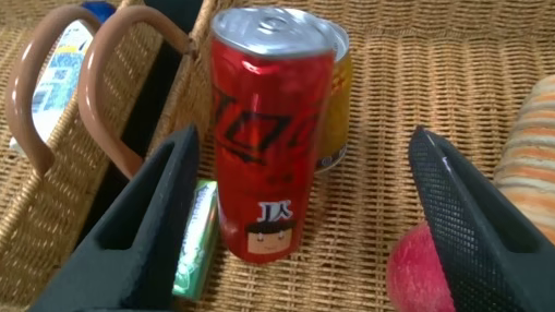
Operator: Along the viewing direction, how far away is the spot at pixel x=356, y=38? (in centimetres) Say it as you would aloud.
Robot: Thirty-four centimetres
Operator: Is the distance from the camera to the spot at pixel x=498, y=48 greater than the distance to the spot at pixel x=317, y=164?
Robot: Yep
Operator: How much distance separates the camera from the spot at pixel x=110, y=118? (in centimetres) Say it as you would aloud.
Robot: Thirty centimetres
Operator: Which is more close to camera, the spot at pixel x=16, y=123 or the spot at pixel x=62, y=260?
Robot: The spot at pixel x=16, y=123
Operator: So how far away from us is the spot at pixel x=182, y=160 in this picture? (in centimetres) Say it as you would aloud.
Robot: Ten centimetres
